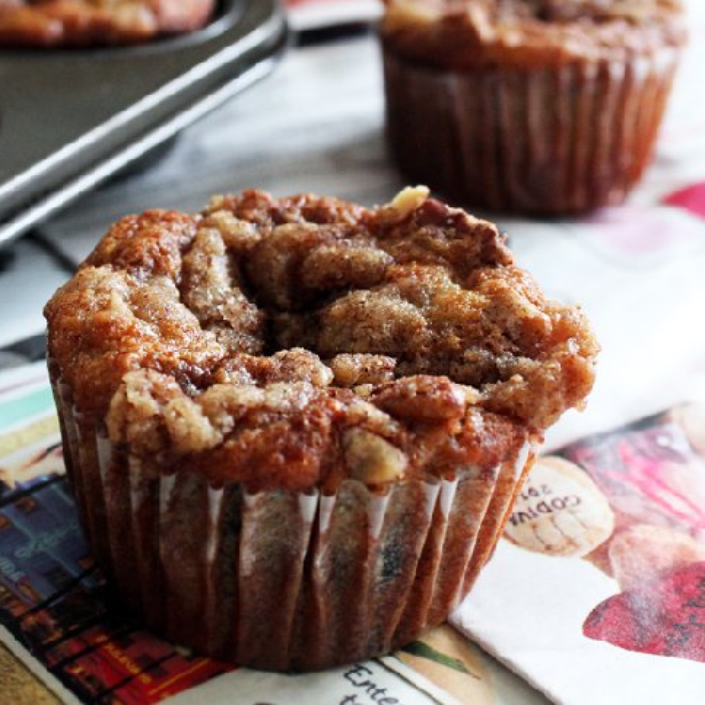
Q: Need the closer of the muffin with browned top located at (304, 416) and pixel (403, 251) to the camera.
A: the muffin with browned top located at (304, 416)
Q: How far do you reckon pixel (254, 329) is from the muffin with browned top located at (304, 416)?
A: 2.9 centimeters
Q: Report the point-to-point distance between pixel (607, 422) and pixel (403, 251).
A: 6.5 centimeters
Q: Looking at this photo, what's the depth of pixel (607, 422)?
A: 30.7 centimeters
